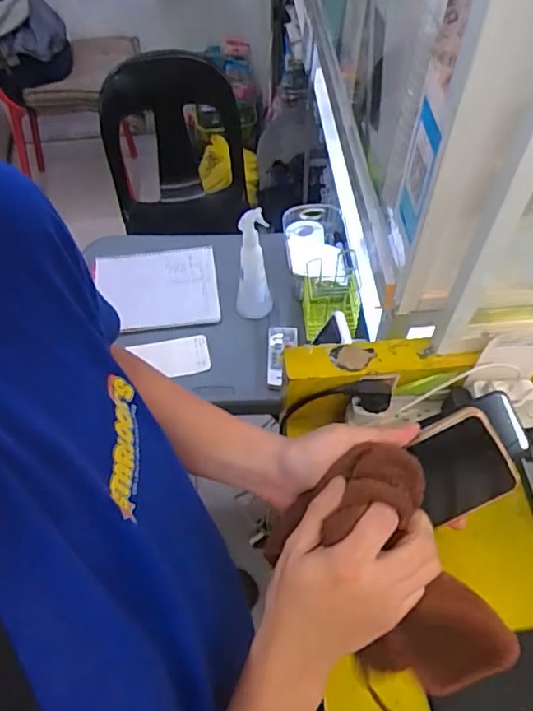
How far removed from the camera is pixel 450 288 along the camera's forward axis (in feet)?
2.19

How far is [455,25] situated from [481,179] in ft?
0.48

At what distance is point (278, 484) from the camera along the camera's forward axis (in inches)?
17.40

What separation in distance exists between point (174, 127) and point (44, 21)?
0.55 metres

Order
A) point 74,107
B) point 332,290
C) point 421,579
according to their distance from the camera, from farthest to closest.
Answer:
point 74,107
point 332,290
point 421,579

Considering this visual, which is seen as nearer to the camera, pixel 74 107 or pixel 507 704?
pixel 507 704

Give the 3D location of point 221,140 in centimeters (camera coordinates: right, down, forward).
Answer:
(-16.8, -80.8, 208.3)

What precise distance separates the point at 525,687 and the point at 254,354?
25.15 inches

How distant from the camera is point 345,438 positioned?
42.3 cm

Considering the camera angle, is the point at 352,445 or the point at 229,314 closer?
the point at 352,445

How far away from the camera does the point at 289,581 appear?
1.293ft

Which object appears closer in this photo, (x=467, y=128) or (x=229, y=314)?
(x=467, y=128)

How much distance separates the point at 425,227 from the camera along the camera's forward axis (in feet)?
2.11

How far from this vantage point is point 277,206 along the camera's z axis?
5.883ft

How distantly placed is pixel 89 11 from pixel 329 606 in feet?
6.46

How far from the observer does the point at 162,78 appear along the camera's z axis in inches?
55.10

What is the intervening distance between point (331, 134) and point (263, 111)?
0.88 metres

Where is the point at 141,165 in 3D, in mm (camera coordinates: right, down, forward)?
(-512, -779, 2277)

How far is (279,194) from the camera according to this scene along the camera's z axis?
1.79 m

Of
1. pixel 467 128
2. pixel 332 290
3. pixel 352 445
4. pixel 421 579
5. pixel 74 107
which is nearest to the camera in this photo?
pixel 421 579

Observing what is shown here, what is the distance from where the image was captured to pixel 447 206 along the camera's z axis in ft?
2.01

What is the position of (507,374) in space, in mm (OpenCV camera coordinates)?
(294, 24, 677)

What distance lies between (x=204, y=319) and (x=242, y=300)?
0.269ft
